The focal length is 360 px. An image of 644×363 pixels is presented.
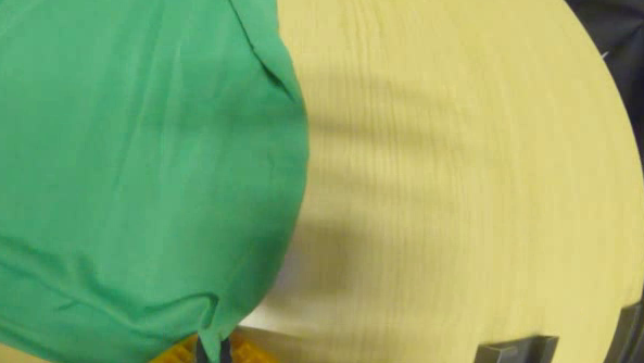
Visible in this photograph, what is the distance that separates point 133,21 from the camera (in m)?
0.172

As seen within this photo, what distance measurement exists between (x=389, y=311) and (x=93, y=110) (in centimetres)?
18.6

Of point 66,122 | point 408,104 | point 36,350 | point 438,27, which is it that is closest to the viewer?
point 36,350

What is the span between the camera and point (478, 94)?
20.4 centimetres

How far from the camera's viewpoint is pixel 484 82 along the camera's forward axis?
0.209 metres

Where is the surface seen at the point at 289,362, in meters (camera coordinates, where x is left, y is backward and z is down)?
(0.009, -0.135, 0.090)

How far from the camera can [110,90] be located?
15.4 centimetres

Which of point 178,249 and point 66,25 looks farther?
point 66,25

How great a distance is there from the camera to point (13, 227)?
11.9 cm

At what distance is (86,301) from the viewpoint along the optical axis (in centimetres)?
11.8

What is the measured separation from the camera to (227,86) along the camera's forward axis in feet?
0.551

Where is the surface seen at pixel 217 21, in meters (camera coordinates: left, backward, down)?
(0.056, -0.183, -0.111)

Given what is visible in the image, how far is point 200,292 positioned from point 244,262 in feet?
0.080

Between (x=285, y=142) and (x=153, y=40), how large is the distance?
106 millimetres

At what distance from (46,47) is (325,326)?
0.805ft

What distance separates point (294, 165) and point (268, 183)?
1.6 cm

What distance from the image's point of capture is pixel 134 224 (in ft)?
0.446

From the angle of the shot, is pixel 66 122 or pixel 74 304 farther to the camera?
pixel 66 122

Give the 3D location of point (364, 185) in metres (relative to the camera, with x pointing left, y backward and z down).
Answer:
(-0.021, -0.167, 0.002)

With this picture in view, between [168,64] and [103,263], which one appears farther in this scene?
[168,64]

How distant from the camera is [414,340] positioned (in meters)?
0.149

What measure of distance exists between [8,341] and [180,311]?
0.333 feet

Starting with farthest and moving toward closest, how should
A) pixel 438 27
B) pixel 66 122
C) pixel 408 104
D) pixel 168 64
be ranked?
pixel 438 27
pixel 408 104
pixel 168 64
pixel 66 122
